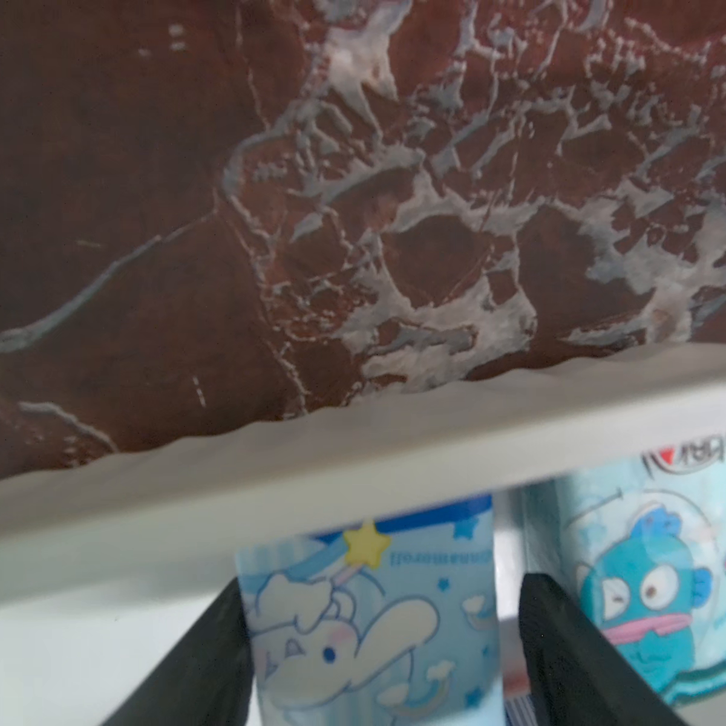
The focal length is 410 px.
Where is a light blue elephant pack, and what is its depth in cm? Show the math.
Location: (362, 654)
Endpoints: (246, 625), (495, 610)
Apparent size = √((495 − 246)² + (625 − 610)²) = 249 px
Actual size ≈ 4.7 cm
Depth = focal length × actual size / apparent size = 410 × 4.7 / 249 = 7.7 cm
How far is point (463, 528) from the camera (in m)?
0.076
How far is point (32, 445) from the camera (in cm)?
9.5
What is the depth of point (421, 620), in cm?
7.6
